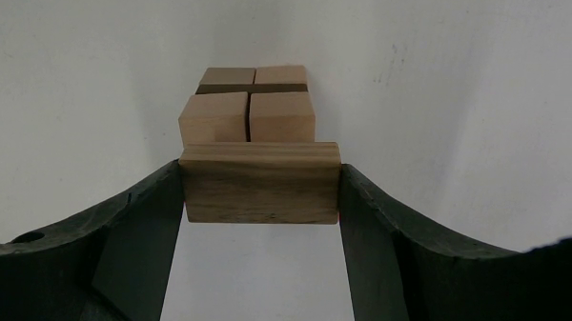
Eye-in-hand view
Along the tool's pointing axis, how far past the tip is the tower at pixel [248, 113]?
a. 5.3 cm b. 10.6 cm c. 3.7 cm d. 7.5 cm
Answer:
c.
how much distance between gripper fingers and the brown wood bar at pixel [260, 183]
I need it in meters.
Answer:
0.010 m
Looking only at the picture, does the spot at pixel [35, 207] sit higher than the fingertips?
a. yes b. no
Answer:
b.
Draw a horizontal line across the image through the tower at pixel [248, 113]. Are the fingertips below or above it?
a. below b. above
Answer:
a.
